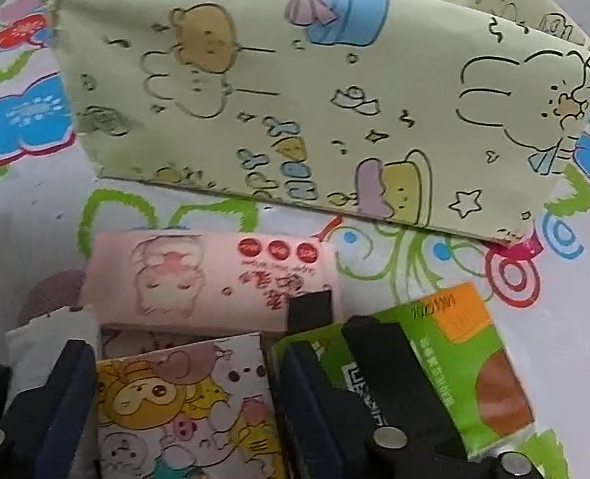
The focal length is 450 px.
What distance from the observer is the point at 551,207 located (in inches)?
8.33

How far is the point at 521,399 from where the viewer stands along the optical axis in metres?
0.121

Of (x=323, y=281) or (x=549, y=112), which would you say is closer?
(x=549, y=112)

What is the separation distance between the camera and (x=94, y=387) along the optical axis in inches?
3.94

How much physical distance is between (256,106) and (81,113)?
7.0cm

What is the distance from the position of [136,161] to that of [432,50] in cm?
12.2

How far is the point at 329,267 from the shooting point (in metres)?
0.167

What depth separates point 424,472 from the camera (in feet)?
0.226

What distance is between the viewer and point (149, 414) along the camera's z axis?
0.350 ft

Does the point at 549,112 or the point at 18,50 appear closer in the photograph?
the point at 549,112

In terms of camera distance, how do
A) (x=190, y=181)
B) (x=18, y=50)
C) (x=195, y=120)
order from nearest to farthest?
(x=195, y=120) → (x=190, y=181) → (x=18, y=50)

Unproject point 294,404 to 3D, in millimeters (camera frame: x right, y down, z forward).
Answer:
(1, 39, 101)

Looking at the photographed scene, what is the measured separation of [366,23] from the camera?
4.58 inches

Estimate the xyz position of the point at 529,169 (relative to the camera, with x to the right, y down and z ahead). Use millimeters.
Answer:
(91, -25, 151)

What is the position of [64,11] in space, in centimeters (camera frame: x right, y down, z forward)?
(-7.0, -7.5, 11.5)

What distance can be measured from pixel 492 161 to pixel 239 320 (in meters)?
0.107

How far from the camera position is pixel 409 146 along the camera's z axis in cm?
15.1

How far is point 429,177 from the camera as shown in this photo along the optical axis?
0.529 feet

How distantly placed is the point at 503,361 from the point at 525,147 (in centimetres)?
7.3

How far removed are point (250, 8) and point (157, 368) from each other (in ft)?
0.345

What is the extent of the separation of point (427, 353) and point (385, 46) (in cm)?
9.0

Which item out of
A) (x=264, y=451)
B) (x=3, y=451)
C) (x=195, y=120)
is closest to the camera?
(x=3, y=451)

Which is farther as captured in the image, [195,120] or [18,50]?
[18,50]
